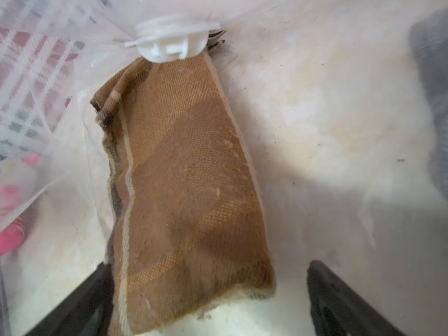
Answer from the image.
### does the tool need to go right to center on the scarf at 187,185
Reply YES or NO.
NO

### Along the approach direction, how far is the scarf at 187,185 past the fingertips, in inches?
The scarf at 187,185 is 2.8 in ahead.

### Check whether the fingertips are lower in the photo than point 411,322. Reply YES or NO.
NO.

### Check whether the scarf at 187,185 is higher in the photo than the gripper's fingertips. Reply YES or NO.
YES.

